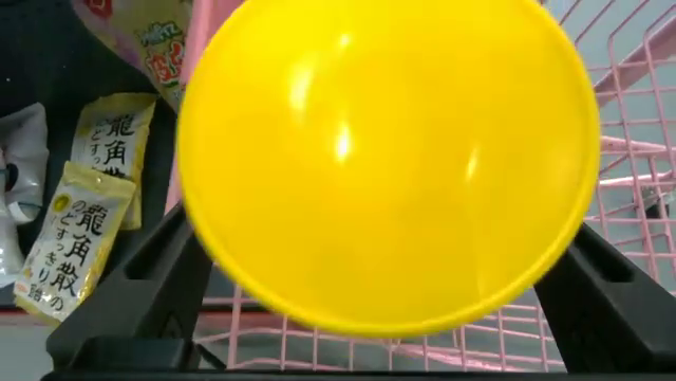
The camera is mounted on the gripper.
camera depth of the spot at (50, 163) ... 51.5 cm
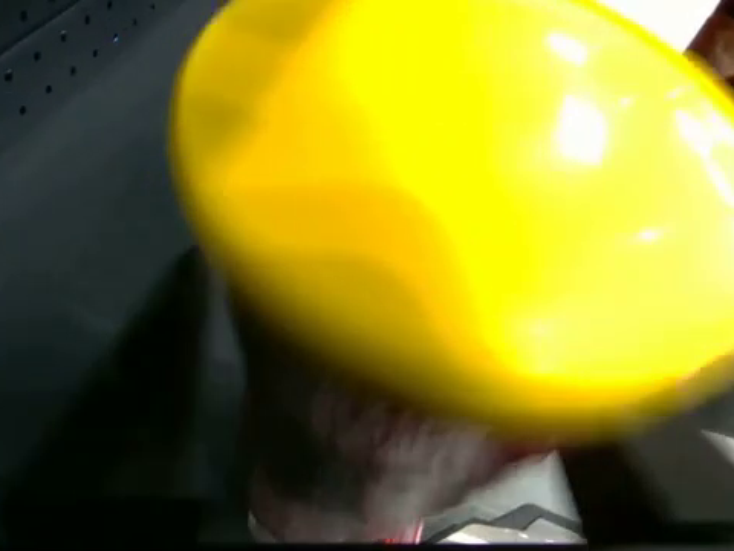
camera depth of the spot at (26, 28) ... 29.8 cm
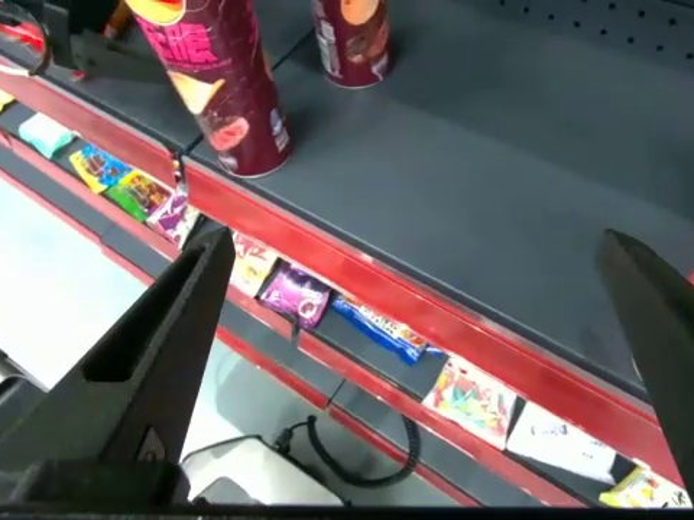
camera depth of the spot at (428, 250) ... 33.9 cm
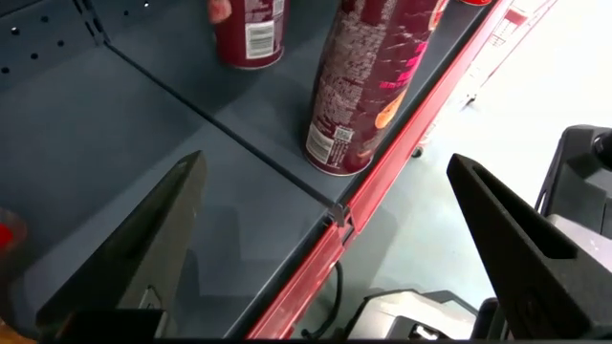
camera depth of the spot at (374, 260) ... 118.6 cm
